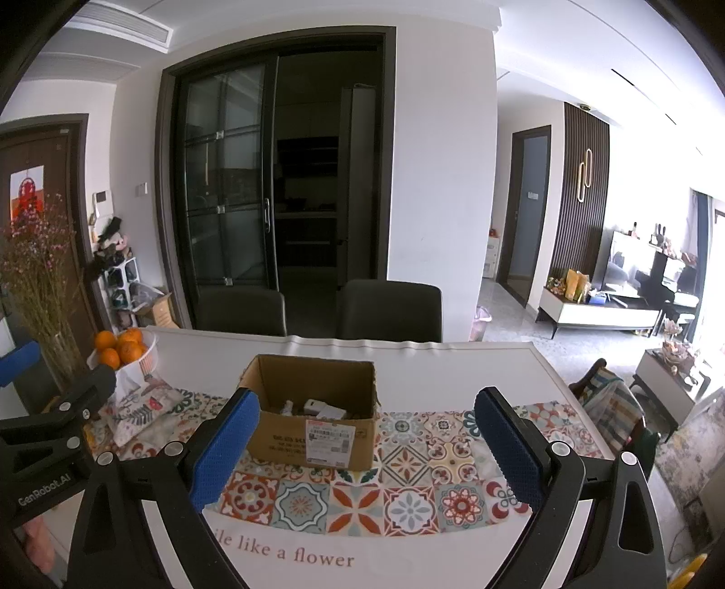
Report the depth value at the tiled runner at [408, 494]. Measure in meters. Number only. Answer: 0.4
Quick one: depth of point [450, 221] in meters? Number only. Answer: 1.5
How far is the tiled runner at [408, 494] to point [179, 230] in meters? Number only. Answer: 2.1
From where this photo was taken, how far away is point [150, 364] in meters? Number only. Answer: 0.6
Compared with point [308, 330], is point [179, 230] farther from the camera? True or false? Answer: False.
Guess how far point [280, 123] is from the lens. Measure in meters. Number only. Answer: 2.8
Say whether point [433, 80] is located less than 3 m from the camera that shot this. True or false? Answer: True.
